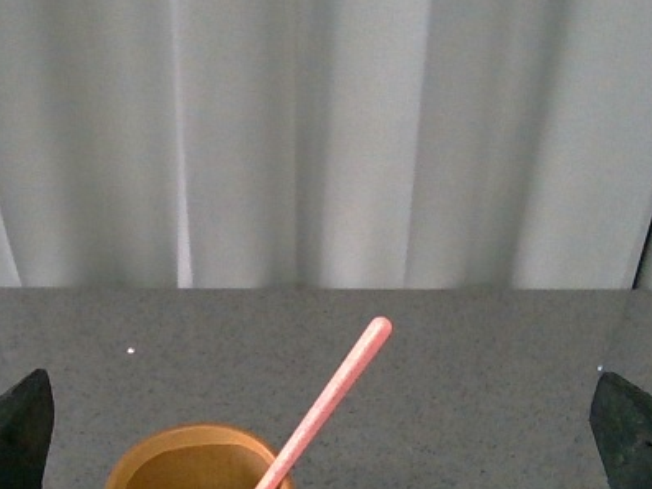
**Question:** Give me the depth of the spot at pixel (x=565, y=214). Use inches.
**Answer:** 25.6 in

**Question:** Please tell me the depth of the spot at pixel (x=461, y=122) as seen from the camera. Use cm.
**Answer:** 58.8 cm

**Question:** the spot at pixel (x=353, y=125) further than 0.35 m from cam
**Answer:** Yes

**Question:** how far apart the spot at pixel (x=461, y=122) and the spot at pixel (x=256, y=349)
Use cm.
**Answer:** 26.9 cm

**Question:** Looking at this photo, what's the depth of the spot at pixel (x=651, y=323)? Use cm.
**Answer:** 64.9 cm

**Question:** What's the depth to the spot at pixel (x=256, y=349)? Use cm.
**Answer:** 57.9 cm

